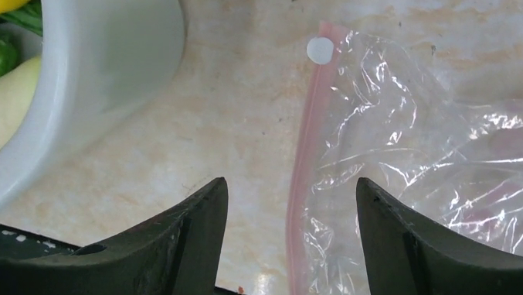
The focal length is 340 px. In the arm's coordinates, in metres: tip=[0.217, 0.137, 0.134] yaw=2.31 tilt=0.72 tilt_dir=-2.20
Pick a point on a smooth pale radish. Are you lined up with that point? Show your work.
Smooth pale radish: at (1, 104)
Going straight down, the gripper lands at: (320, 136)
Offset right in the picture ≈ -0.217 m
Offset up in the picture ≈ 0.027 m
Picture right, in the arm's axes = (cos(yaw), sin(yaw)) = (cos(2.31), sin(2.31)) = (-0.674, 0.739)
Picture up, in the arm's axes = (-sin(yaw), cos(yaw)) = (-0.739, -0.674)
Move = offset right · picture right + offset up · picture up = -0.217 · (-0.674, 0.739) + 0.027 · (-0.739, -0.674) = (0.126, -0.179) m
New position = tip + move = (0.217, 0.137) + (0.126, -0.179) = (0.343, -0.042) m
Length of the move = √(0.126² + (-0.179)²) = 0.219 m
Lined up (within 0.02 m)? 0.219 ≥ 0.02, so no
